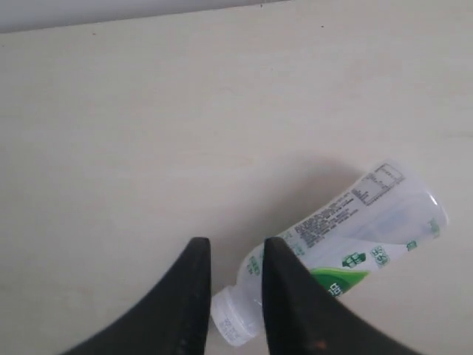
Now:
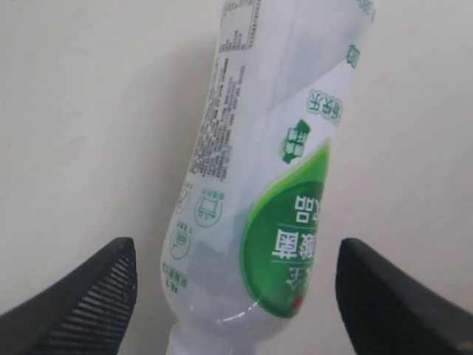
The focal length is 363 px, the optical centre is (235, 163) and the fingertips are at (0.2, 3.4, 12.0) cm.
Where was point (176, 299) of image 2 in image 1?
[245, 276]
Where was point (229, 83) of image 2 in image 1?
[345, 210]
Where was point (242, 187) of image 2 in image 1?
[314, 258]
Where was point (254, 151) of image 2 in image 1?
[332, 248]
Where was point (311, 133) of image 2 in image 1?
[364, 262]
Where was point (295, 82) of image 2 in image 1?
[372, 236]
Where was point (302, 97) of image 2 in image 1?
[372, 245]
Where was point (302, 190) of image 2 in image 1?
[339, 282]
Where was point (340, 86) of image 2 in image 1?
[394, 254]
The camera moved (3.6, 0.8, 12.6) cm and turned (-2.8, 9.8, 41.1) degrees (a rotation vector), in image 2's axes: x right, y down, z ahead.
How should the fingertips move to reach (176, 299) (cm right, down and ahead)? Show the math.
Same point in image 1: (245, 276)
Lens distortion: small
With the camera's turn undone = (245, 276) rotated by (2.8, -9.8, -41.1) degrees = (253, 245)
Disparity in x = 253 − 176 = 77 px
Pixels from centre = 253 − 235 = 18 px
Depth = (focal length × move right − pixels from centre × move ahead) ÷ disparity = (363 × 3.6 − 18 × 12.6) ÷ 77 = (1306.8 − 226.8) ÷ 77 = 1080 ÷ 77 = 14.0 cm
Right of the camera = (x − centre x) × depth ÷ focal length = (176 − 235) × 14.0 ÷ 363 = -2.3 cm
Down from the camera = (y − centre y) × depth ÷ focal length = (299 − 163) × 14.0 ÷ 363 = 5.2 cm
Offset = (right, down, depth) − fingertips = (-2.3, 5.2, 14.0) − (0.2, 3.4, 12.0) = (-2.5, 1.8, 2.0) cm
If I closed now, would that point be between the fingertips? no
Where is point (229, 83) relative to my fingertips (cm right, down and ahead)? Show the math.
Same point in image 1: (345, 210)
Lens distortion: small
With the camera's turn undone = (345, 210) rotated by (2.8, -9.8, -41.1) degrees = (282, 132)
Disparity in x = 282 − 229 = 53 px
Pixels from centre = 282 − 235 = 47 px
Depth = (focal length × move right − pixels from centre × move ahead) ÷ disparity = (363 × 3.6 − 47 × 12.6) ÷ 53 = (1306.8 − 592.2) ÷ 53 = 714.6 ÷ 53 = 13.5 cm
Right of the camera = (x − centre x) × depth ÷ focal length = (229 − 235) × 13.5 ÷ 363 = -0.2 cm
Down from the camera = (y − centre y) × depth ÷ focal length = (83 − 163) × 13.5 ÷ 363 = -3.0 cm
Offset = (right, down, depth) − fingertips = (-0.2, -3.0, 13.5) − (0.2, 3.4, 12.0) = (-0.4, -6.4, 1.5) cm
If I closed now, would that point be between the fingertips? no
